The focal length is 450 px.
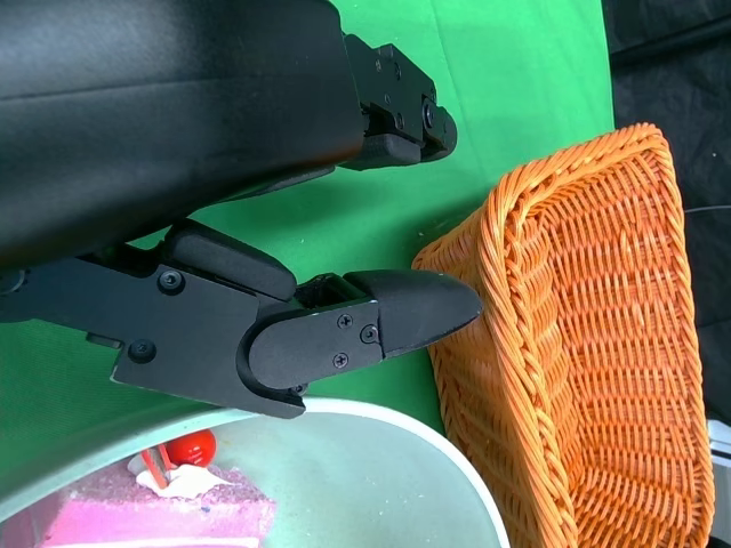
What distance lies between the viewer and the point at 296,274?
21.0cm

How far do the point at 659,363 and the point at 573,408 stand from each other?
69mm

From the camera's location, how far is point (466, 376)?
228mm

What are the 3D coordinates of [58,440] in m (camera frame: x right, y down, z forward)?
(-0.109, 0.057, 0.153)

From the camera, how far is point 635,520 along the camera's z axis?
1.071ft

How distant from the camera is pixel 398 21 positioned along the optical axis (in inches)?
9.67

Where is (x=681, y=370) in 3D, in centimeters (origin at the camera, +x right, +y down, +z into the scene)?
(21.4, 6.6, 30.5)

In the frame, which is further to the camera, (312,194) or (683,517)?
(683,517)

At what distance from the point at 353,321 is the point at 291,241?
10.5 cm

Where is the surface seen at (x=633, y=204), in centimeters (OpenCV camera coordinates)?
(16.5, -4.5, 28.0)

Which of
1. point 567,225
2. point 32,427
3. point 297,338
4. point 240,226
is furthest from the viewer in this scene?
point 567,225

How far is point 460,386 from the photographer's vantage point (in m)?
0.241

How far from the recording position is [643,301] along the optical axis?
0.987 ft

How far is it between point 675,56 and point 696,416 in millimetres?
566

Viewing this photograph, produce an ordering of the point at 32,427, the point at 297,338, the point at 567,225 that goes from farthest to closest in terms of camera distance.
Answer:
the point at 567,225 > the point at 32,427 > the point at 297,338

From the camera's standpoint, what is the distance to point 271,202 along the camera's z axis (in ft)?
0.661

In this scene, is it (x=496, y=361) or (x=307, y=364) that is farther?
(x=496, y=361)

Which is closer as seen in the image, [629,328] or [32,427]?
[32,427]

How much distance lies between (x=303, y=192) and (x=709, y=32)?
69.0cm

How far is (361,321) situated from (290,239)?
106 mm

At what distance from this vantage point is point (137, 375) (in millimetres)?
91

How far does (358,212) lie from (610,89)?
0.312 meters

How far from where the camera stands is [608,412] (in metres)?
0.333
